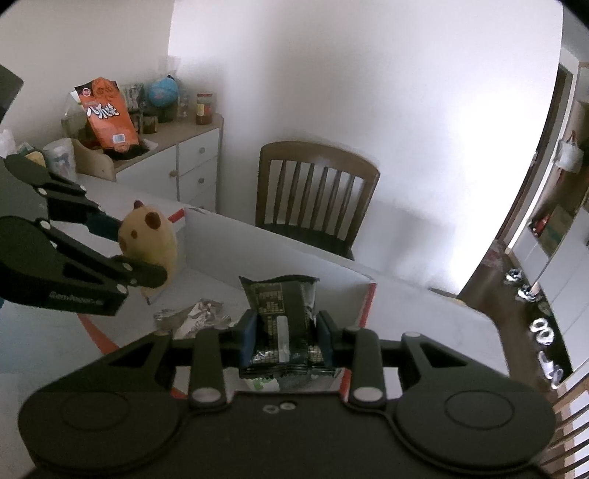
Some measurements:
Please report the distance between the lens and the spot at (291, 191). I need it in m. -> The estimated depth of the spot at (291, 191) from the camera is 1.076 m.
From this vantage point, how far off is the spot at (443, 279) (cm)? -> The spot at (443, 279) is at a depth of 116.2 cm.
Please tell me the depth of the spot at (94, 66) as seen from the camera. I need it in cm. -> In camera coordinates, the spot at (94, 66) has a depth of 61.6 cm.
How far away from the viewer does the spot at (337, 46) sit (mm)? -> The camera sees the spot at (337, 46) at a depth of 765 mm.
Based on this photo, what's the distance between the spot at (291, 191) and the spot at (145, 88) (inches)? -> The direct distance between the spot at (291, 191) and the spot at (145, 88) works out to 30.9 in.
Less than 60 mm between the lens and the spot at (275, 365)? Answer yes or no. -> No.
